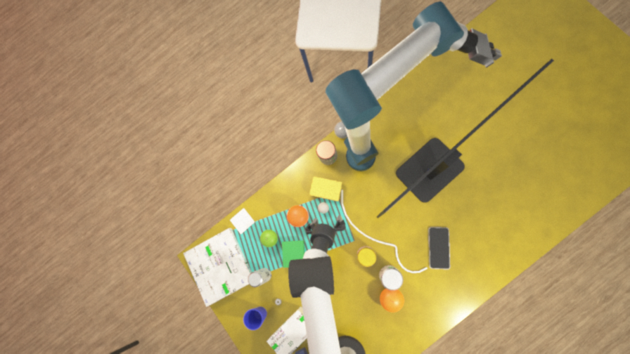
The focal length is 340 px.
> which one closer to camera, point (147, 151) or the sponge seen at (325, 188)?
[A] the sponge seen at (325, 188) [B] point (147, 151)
[A]
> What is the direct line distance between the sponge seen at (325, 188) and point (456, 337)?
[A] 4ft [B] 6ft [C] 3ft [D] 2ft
[A]
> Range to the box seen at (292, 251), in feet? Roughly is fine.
4ft
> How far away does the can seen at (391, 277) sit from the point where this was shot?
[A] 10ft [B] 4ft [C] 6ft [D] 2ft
[B]
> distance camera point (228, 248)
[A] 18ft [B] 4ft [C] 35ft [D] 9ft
[B]
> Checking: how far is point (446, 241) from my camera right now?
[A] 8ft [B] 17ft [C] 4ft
[C]
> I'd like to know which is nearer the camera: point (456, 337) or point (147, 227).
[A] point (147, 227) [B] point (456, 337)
[B]
